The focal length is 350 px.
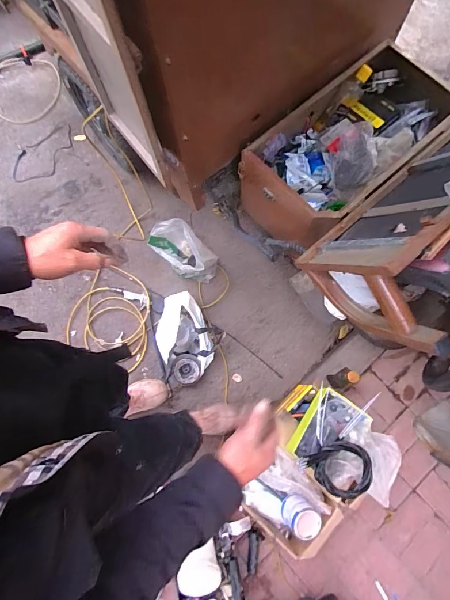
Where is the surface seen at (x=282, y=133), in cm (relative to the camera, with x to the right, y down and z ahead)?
(17.5, -50.4, 105.4)

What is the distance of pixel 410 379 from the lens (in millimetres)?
1307

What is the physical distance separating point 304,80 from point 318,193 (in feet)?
1.071

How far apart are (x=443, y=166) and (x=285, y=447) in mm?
881

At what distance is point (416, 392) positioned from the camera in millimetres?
1305

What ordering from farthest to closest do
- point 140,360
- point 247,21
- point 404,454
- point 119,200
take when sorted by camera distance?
point 119,200 → point 140,360 → point 404,454 → point 247,21

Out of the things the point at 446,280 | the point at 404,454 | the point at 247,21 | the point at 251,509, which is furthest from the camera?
the point at 404,454

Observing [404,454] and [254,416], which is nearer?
[254,416]

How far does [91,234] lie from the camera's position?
0.488m

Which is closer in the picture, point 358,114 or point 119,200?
point 358,114

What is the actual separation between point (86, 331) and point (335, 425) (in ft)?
3.352

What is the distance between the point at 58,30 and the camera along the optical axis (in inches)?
43.18

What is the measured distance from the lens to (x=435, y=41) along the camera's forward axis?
6.283 feet

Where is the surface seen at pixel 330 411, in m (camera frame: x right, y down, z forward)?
(0.315, 0.336, 1.047)

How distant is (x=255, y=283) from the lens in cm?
152.4

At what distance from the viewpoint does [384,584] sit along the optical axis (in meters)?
1.190

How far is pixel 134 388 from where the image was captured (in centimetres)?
138.6

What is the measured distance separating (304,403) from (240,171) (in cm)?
80.3

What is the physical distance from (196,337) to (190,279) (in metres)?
0.266

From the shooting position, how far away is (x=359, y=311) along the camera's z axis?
31.74 inches

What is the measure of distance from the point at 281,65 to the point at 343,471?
3.714 ft

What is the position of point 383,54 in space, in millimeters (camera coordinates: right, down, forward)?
(473, -732, 1040)

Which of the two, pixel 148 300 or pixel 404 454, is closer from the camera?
pixel 404 454
